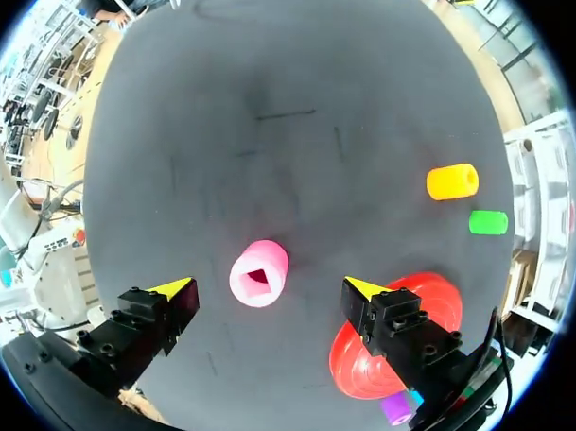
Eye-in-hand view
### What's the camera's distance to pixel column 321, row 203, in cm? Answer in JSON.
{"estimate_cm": 16}

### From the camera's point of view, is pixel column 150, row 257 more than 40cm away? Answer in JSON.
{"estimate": false}

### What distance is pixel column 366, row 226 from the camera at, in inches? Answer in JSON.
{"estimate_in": 6}

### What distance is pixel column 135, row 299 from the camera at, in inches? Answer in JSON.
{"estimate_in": 2}

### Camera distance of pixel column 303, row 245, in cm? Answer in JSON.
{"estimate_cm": 17}

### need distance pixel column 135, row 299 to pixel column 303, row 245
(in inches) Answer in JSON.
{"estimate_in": 5}

